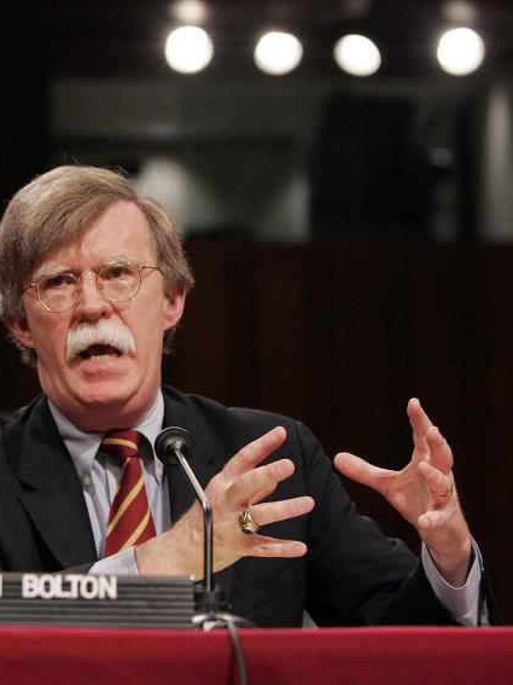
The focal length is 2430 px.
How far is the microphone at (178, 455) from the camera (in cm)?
283.0
